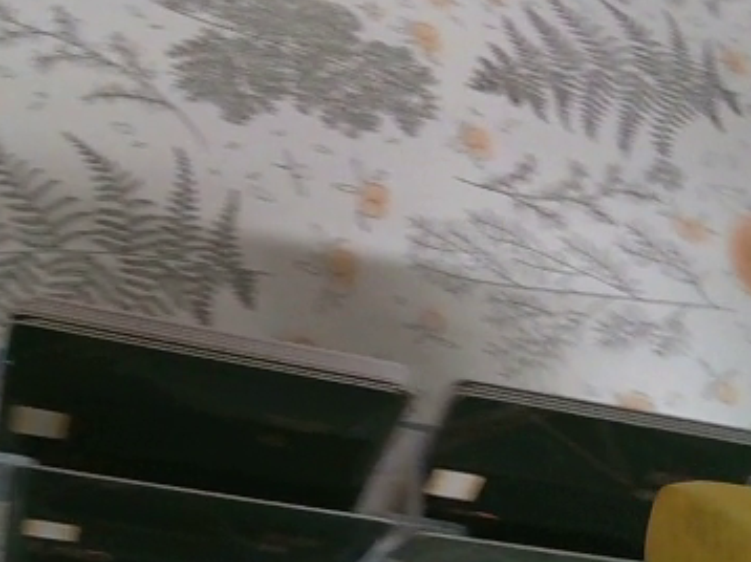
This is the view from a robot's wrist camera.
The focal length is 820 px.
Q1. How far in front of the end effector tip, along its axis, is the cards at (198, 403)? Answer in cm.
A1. 7.2 centimeters

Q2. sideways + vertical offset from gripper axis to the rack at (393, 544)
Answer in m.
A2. right: 0.022 meters, down: 0.079 meters

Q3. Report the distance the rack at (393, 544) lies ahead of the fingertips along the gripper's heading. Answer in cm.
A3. 6.8 centimeters

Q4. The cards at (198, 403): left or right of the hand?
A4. left

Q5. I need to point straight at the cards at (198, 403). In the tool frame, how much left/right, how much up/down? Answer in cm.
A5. left: 2.2 centimeters, down: 4.2 centimeters

